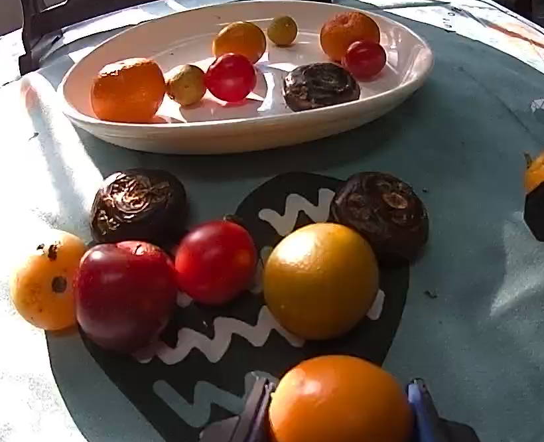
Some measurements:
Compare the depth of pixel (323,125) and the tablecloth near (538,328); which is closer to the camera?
the tablecloth near (538,328)
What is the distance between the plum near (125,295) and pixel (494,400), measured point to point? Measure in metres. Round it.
0.13 metres
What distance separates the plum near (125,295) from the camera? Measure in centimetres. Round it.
13 centimetres
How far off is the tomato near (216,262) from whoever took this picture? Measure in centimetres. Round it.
14 centimetres
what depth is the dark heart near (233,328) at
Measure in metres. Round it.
0.15 metres
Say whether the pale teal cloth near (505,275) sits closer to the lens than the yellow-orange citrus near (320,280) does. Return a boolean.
false
